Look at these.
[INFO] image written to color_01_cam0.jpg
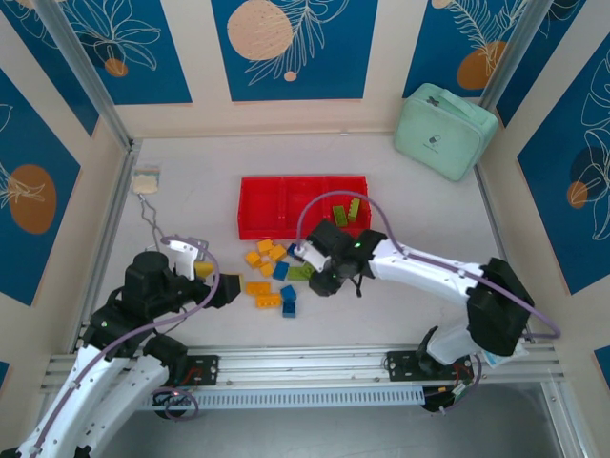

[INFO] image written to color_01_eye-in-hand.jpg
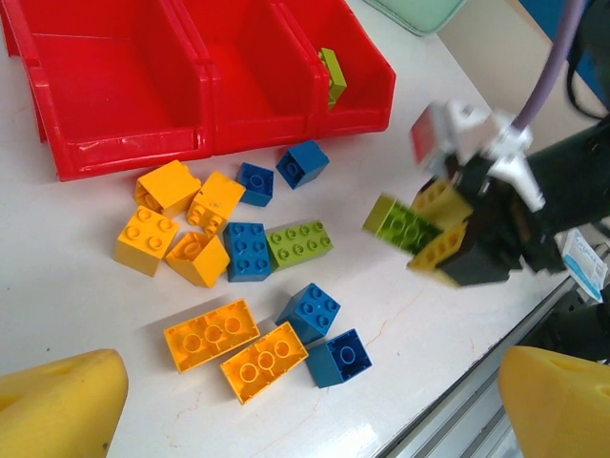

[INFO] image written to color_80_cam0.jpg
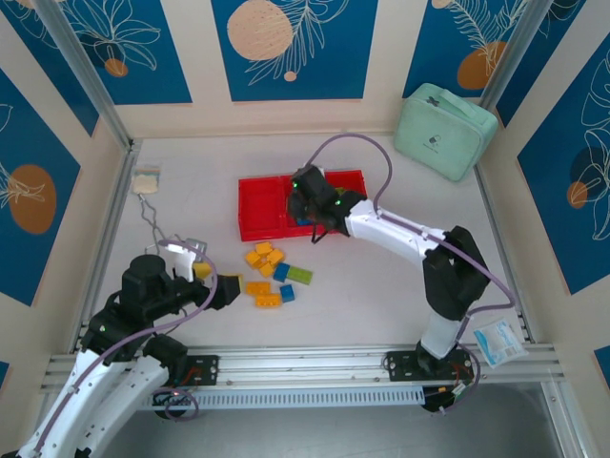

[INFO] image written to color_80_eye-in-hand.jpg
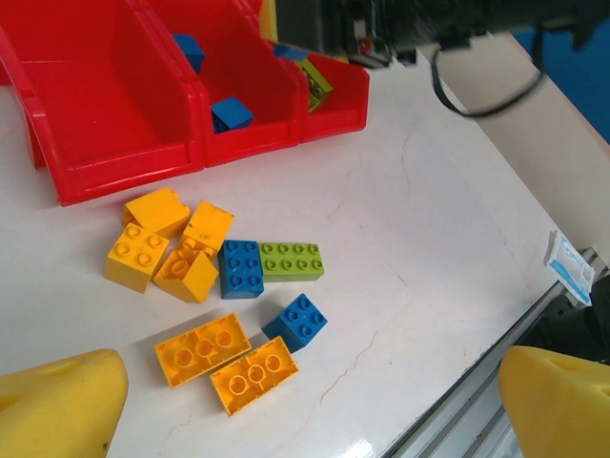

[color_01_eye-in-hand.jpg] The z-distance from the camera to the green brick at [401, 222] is 28.5 cm.
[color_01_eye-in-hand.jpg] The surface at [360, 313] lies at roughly 35.8 cm from the camera.
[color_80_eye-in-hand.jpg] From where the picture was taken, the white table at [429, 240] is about 48.1 cm away.
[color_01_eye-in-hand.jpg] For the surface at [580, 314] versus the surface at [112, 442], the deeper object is the surface at [580, 314].
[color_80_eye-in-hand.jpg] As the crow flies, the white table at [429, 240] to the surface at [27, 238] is 41.9 cm.
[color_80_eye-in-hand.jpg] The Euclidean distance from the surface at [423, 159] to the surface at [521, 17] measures 37.7 cm.
